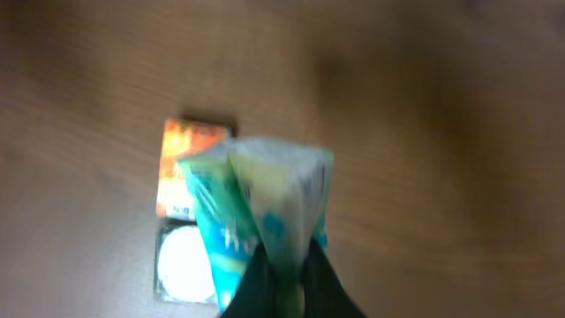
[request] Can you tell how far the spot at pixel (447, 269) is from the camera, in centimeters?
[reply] 28 centimeters
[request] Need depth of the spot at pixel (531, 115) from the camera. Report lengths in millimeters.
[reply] 278 millimeters
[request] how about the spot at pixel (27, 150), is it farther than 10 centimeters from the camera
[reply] yes
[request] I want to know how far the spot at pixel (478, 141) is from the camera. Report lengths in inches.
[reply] 11 inches
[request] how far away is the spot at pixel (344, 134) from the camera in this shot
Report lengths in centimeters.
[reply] 27 centimeters
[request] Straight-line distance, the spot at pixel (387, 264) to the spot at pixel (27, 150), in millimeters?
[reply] 354 millimeters
